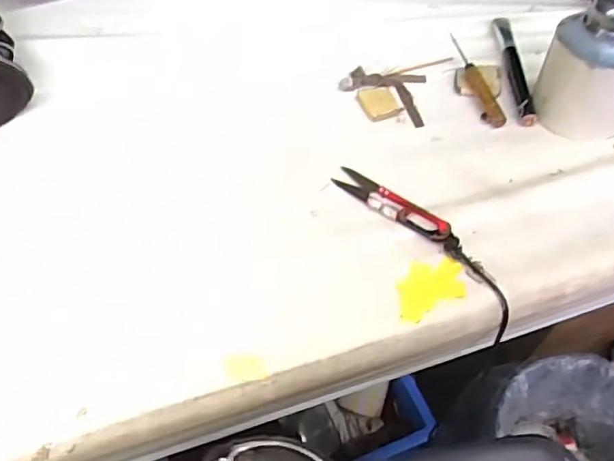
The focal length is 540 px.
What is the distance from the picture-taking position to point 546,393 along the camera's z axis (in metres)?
0.78

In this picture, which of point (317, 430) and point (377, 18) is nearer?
point (377, 18)

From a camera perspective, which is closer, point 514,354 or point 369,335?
point 369,335

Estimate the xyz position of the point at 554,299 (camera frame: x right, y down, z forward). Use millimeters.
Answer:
(169, 47, 375)

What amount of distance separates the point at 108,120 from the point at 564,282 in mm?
401

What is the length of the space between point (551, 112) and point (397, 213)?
0.523ft

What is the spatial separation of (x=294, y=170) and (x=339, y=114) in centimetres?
7.3

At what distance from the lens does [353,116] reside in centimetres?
47.4

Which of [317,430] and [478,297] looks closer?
[478,297]

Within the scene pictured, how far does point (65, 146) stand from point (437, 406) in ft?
2.23

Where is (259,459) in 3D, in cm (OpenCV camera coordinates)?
(-2.2, 10.8, 25.6)

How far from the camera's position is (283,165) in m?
0.45

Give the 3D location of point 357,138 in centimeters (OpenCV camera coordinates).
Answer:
(4.2, -7.7, 45.7)

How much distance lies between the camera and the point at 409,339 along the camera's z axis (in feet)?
1.17

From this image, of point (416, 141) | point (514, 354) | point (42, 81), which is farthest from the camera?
point (514, 354)

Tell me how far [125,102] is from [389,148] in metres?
0.25

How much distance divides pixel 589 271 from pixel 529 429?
533 millimetres

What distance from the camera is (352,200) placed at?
0.41m

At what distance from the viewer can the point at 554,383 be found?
76.3cm

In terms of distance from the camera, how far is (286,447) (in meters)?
0.26

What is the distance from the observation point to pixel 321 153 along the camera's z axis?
0.45m

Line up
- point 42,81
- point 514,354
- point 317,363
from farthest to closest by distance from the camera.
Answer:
point 514,354 → point 42,81 → point 317,363

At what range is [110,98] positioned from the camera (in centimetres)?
50.7
